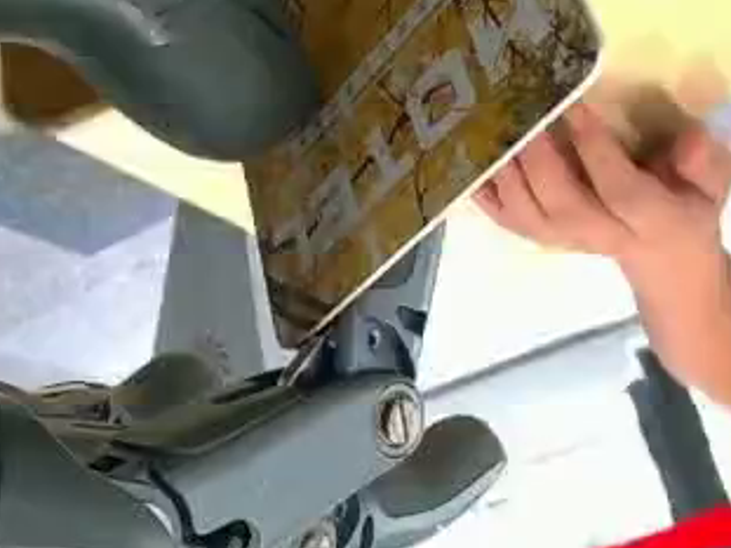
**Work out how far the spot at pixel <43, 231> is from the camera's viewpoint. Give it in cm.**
199.2 cm.

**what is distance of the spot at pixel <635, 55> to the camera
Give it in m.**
0.451 m.

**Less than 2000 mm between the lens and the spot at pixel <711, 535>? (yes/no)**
Yes.

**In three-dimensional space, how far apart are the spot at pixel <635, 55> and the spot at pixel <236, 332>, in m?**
0.994 m.

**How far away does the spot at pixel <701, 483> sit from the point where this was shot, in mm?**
3510 mm.

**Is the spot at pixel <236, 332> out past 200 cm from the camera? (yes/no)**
No.

